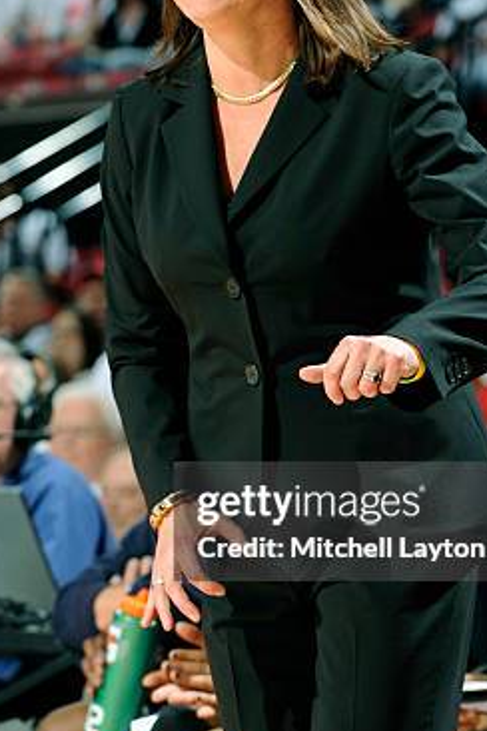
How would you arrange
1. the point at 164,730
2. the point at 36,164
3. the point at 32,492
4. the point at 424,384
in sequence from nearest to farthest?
the point at 424,384 < the point at 164,730 < the point at 32,492 < the point at 36,164

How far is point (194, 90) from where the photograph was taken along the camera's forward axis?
14.5 ft

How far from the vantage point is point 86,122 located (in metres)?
19.3

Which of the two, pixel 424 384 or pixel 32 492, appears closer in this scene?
pixel 424 384

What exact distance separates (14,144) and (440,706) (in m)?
17.4

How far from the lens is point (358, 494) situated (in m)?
4.16

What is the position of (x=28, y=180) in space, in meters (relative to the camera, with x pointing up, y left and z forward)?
(0.89, 1.04, 19.62)

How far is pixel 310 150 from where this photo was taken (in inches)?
166

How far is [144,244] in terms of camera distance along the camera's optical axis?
14.4ft

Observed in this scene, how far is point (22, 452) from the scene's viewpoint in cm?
858

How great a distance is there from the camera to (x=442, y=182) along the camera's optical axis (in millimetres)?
4087

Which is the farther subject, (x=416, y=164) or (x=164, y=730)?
(x=164, y=730)

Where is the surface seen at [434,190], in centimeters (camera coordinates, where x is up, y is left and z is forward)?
(18, -19, 410)

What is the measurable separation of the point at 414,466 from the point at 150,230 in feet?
1.37

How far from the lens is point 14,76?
72.3 feet

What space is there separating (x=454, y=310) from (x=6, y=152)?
1765 cm

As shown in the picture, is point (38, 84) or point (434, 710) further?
point (38, 84)

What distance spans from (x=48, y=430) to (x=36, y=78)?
1315 cm

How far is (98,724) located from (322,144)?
249 centimetres

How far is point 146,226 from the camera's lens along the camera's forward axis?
14.3 feet

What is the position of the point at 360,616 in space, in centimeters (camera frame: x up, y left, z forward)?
(-25, -12, 405)

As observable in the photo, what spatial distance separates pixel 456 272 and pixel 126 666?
2.37 meters

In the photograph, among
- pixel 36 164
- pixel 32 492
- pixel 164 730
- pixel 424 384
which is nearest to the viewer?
pixel 424 384
